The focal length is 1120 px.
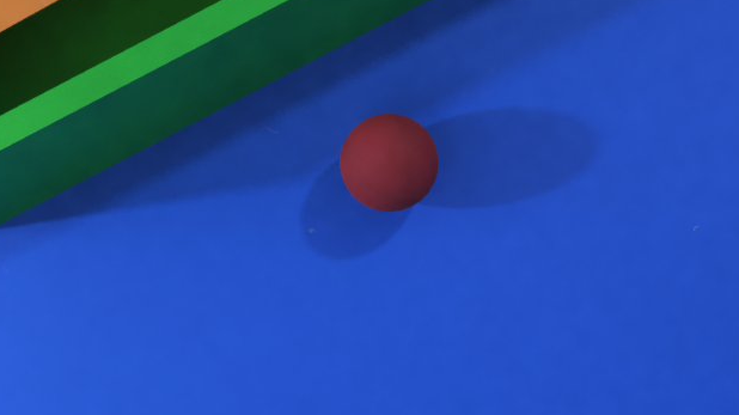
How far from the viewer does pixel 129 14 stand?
491 mm

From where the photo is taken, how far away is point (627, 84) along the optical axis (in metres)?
0.472

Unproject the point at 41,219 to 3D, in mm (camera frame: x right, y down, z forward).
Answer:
(-142, 5, 480)

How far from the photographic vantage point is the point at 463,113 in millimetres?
475

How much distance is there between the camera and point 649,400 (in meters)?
0.449

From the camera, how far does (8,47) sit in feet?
1.615

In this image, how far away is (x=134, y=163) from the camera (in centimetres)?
48.2

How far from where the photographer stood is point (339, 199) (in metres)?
0.473

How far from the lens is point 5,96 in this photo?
0.488 m

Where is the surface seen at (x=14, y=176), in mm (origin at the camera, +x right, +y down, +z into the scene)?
(-140, -12, 439)

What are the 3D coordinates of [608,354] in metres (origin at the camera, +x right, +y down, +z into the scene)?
(0.096, 0.059, 0.454)

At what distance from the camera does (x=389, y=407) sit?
0.456 metres
